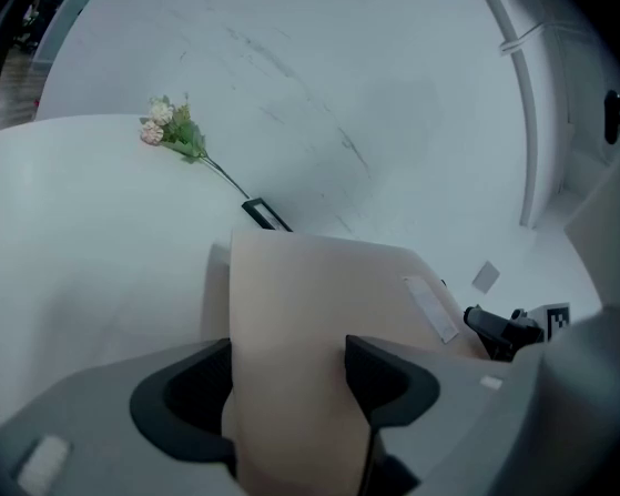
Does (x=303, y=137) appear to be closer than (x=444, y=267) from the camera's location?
Yes

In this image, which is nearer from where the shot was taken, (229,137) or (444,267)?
(229,137)

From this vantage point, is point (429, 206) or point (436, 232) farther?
point (436, 232)

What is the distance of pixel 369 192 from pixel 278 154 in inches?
11.37

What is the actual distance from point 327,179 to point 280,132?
0.568ft

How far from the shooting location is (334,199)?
0.49 metres

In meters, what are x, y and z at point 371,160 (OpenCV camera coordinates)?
(0.176, -0.250, 0.444)

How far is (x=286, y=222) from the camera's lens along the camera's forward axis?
493mm

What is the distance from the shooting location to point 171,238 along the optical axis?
0.15m

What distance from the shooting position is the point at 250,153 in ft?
1.21

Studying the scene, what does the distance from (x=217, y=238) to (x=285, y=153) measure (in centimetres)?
29.2

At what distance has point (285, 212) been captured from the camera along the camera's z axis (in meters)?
0.48

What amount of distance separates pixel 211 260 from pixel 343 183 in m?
0.41

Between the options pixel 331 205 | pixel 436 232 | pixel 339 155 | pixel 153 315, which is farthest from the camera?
pixel 436 232

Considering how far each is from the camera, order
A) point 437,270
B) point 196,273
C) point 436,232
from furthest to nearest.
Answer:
1. point 437,270
2. point 436,232
3. point 196,273

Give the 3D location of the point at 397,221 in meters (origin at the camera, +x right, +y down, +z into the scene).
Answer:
(0.320, -0.099, 0.581)

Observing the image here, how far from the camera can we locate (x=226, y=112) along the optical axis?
0.998 ft

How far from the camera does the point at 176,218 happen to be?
0.17 metres

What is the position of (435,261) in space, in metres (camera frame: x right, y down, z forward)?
(0.655, 0.060, 0.775)

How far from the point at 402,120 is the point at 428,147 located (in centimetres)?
13.6

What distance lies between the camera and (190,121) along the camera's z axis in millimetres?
245

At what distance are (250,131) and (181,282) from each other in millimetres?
379

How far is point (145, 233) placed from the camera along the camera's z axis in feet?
0.40
